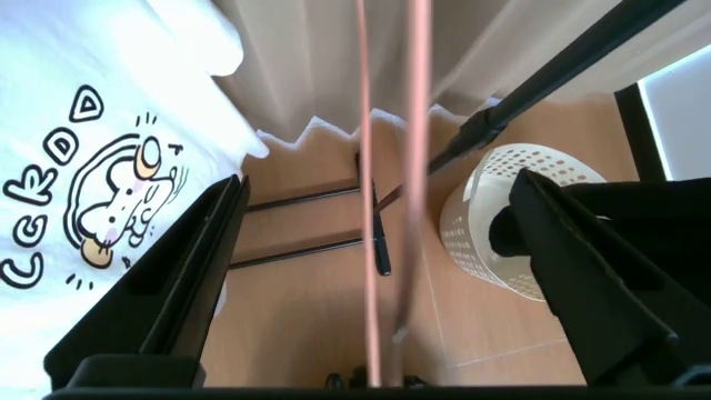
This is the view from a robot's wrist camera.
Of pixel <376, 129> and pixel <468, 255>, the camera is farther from pixel <376, 129>.
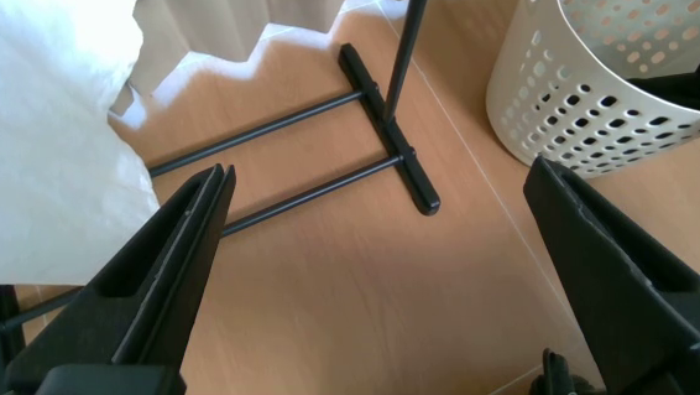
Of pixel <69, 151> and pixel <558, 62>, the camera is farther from pixel <558, 62>.
